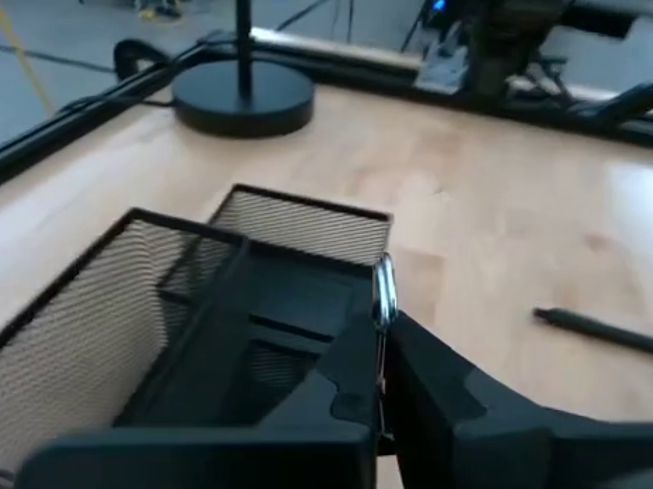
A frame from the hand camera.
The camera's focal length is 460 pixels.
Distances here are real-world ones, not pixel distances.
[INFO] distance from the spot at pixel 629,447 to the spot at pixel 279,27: 376.8 cm
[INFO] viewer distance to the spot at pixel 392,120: 50.0 cm
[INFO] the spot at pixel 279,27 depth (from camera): 340.7 cm
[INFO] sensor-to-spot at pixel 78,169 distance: 37.4 cm
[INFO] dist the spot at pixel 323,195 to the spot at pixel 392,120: 17.2 cm
